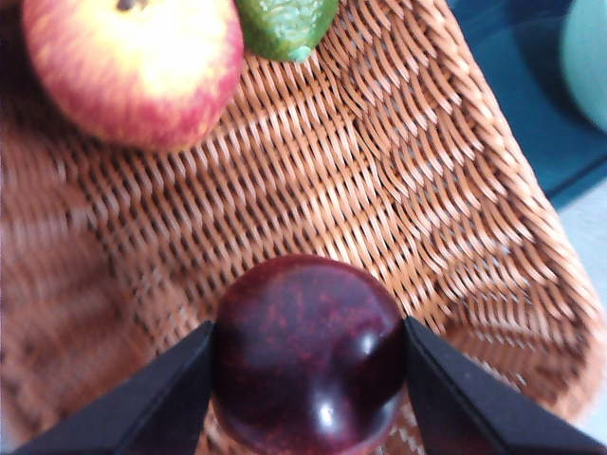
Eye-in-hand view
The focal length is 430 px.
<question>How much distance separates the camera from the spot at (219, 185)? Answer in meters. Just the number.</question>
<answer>0.193</answer>
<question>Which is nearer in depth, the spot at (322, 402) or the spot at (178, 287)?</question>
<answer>spot at (322, 402)</answer>
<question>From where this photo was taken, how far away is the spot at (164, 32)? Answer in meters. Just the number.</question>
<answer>0.128</answer>
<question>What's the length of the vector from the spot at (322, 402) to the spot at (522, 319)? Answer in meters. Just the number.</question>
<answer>0.125</answer>
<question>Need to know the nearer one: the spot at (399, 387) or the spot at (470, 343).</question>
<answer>spot at (399, 387)</answer>
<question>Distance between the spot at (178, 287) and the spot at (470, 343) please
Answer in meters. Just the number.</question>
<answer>0.135</answer>
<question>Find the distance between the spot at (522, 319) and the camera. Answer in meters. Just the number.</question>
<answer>0.187</answer>
